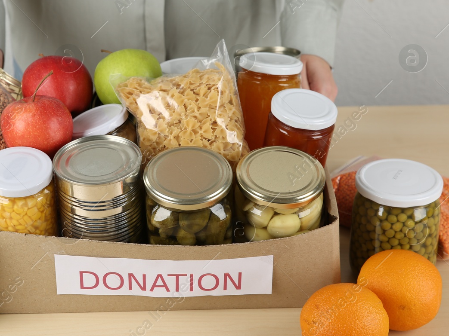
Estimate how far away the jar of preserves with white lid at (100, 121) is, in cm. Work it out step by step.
Edges: (73, 120), (135, 124)
Actual span ≈ 9.3 cm
Span in the image = sqrt((135 - 73)^2 + (124 - 120)^2) = 62 px
Focal length ≈ 540 px
Depth = focal length * actual span / span in the image = 540 * 9.3 / 62 = 81.0 cm
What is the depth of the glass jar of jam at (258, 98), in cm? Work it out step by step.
Edges: (262, 51), (253, 149)
Actual span ≈ 15.5 cm
Span in the image = sqrt((262 - 253)^2 + (149 - 51)^2) = 98 px
Depth = focal length * actual span / span in the image = 540 * 15.5 / 98 = 85.4 cm
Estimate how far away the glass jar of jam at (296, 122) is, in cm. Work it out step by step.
Edges: (277, 93), (323, 166)
Actual span ≈ 12.0 cm
Span in the image = sqrt((323 - 277)^2 + (166 - 93)^2) = 86 px
Depth = focal length * actual span / span in the image = 540 * 12.0 / 86 = 75.3 cm
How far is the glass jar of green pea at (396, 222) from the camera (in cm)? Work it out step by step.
Edges: (358, 169), (358, 273)
Actual span ≈ 13.8 cm
Span in the image = 273 - 169 = 104 px
Depth = focal length * actual span / span in the image = 540 * 13.8 / 104 = 71.7 cm
